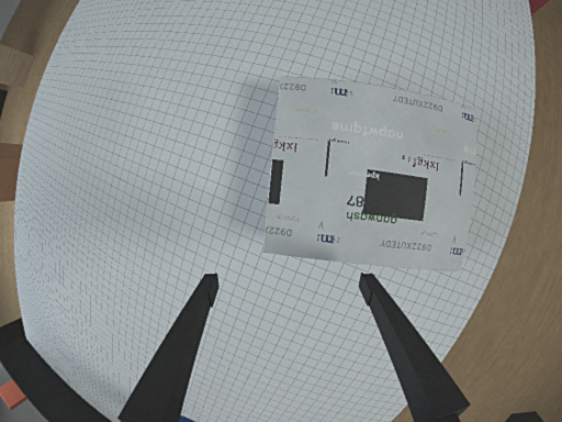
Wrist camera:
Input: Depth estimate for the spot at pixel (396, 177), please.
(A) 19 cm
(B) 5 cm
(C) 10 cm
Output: A
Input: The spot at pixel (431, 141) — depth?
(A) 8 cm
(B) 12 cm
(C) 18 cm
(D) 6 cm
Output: C
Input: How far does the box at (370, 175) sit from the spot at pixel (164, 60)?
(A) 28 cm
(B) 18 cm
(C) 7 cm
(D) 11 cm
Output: A
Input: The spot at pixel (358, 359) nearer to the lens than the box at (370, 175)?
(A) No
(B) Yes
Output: A
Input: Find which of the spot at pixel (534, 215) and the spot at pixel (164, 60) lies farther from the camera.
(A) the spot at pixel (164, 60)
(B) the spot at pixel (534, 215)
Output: B
